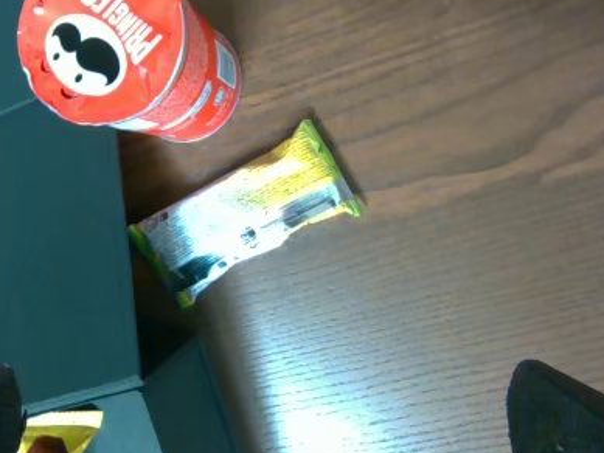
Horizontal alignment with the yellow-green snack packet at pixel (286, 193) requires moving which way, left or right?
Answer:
right
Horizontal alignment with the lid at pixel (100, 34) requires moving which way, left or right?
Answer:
left
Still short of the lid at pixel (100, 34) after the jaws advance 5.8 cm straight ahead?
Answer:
Yes
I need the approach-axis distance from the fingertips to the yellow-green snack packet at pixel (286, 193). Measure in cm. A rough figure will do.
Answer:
17
